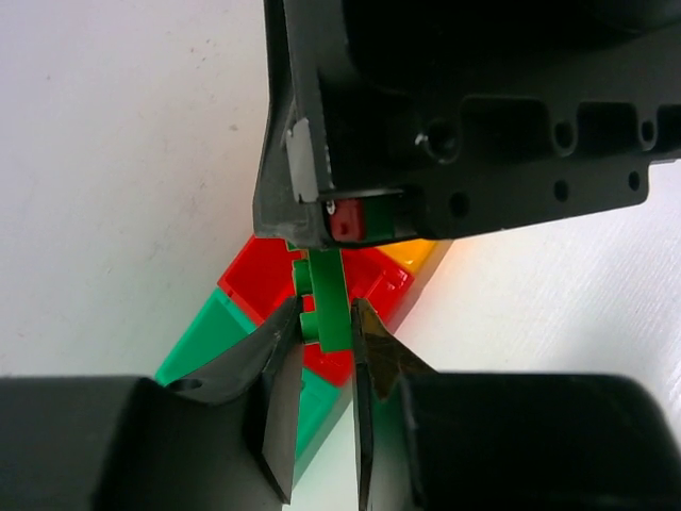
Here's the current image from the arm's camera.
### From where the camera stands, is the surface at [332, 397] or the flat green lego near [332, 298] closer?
Pretty sure it's the flat green lego near [332, 298].

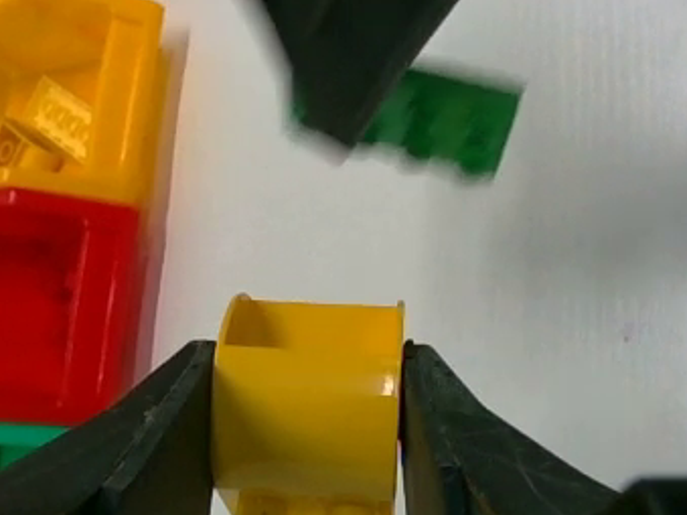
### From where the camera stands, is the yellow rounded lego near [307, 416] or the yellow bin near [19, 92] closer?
Pretty sure it's the yellow rounded lego.

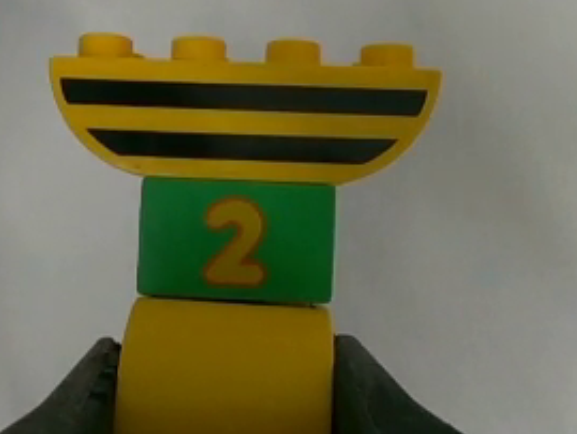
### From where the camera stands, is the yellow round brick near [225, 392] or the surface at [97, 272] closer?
Pretty sure it's the yellow round brick near [225, 392].

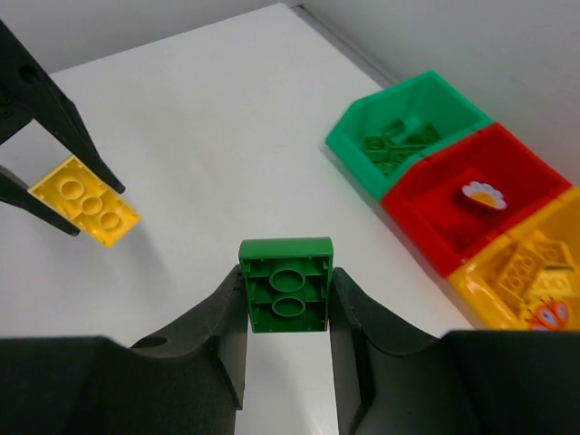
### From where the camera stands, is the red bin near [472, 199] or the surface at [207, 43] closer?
Pretty sure it's the red bin near [472, 199].

